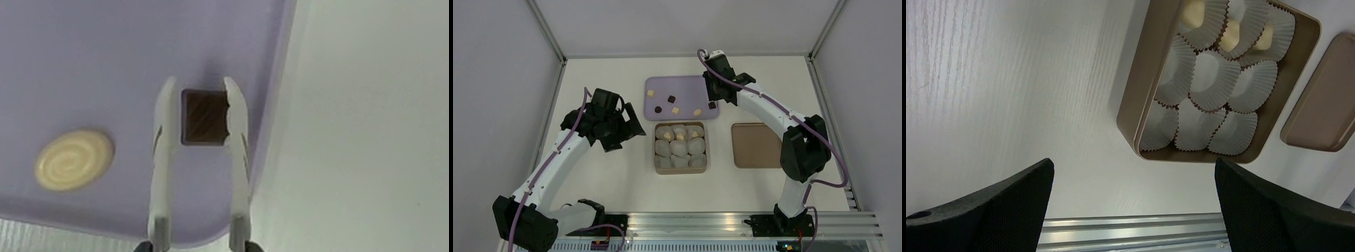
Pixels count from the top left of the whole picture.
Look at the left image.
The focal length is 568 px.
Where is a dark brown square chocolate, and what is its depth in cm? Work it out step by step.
Position in the image: (206, 116)
Edge pixels: (204, 146), (206, 91)
Size in pixels = sqrt((206 - 204)^2 + (146 - 91)^2) = 55 px
Actual size ≈ 2.6 cm
Depth = focal length * actual size / size in pixels = 568 * 2.6 / 55 = 26.9 cm
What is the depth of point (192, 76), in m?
0.278
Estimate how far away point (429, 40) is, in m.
0.286
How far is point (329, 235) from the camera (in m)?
0.292
